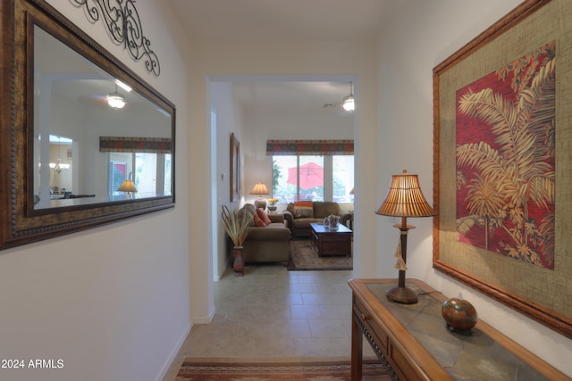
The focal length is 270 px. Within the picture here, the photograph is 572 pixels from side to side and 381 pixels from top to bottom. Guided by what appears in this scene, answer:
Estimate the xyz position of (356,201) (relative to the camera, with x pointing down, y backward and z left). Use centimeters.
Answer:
(11, -276, -72)

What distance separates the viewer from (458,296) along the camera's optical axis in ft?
4.46

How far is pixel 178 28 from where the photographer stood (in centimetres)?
226

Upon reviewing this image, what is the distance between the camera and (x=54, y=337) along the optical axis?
977 millimetres

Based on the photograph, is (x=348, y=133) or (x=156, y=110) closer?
(x=156, y=110)

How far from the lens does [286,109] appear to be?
21.8 feet

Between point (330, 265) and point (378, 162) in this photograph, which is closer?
point (378, 162)

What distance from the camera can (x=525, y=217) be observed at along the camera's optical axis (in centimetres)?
99

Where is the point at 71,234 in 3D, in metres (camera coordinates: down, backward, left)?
(0.17, -1.05, 0.85)

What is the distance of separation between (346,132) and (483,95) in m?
6.13

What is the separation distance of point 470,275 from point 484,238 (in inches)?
8.0

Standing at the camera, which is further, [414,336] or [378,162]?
[378,162]

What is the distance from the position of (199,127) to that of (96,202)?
157cm

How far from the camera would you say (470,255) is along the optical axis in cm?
127

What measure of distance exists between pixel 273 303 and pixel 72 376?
2194 mm

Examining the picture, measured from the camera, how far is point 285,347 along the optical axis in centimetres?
227

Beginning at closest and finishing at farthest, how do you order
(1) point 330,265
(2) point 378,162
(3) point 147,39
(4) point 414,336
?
(4) point 414,336 < (3) point 147,39 < (2) point 378,162 < (1) point 330,265

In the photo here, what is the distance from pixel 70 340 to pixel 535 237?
1792 mm

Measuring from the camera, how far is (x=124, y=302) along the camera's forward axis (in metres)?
1.43

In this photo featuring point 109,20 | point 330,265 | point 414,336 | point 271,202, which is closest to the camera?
point 414,336

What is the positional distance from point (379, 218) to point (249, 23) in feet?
6.96

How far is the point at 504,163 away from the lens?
42.5 inches

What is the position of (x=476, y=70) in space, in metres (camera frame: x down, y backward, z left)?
(-0.55, -1.23, -0.88)
